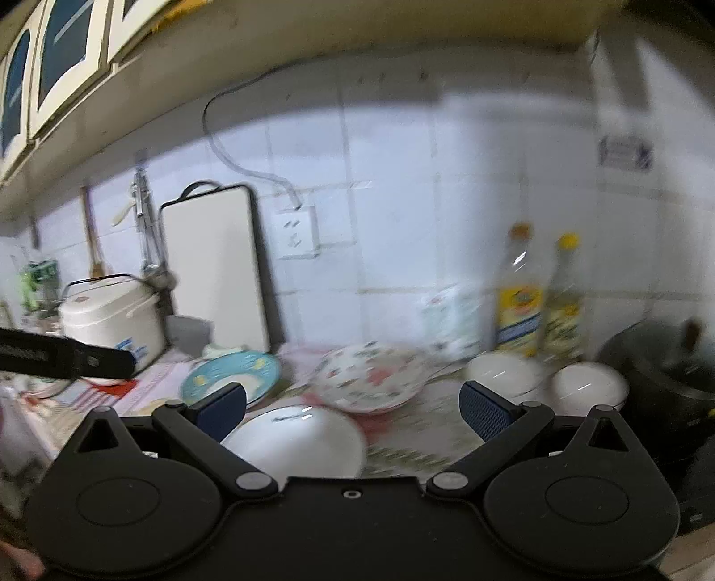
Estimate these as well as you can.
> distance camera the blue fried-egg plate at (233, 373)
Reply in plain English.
The blue fried-egg plate at (233, 373) sits 64.8 cm from the camera.
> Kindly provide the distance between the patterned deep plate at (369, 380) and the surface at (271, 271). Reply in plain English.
Measured point to point, the patterned deep plate at (369, 380) and the surface at (271, 271) are 30.5 cm apart.
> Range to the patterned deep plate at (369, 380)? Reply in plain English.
The patterned deep plate at (369, 380) lies at roughly 59.1 cm from the camera.
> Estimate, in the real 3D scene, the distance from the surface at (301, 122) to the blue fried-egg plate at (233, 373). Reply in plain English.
From the surface at (301, 122) to the blue fried-egg plate at (233, 373) it is 51.4 cm.
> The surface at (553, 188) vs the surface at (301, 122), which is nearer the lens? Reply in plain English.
Between the surface at (301, 122) and the surface at (553, 188), the nearer to the camera turns out to be the surface at (553, 188).
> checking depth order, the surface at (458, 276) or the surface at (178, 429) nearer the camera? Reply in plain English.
Checking the surface at (458, 276) against the surface at (178, 429), the one with less depth is the surface at (178, 429).
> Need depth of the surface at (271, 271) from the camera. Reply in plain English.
The distance from the camera to the surface at (271, 271) is 68.1 cm.
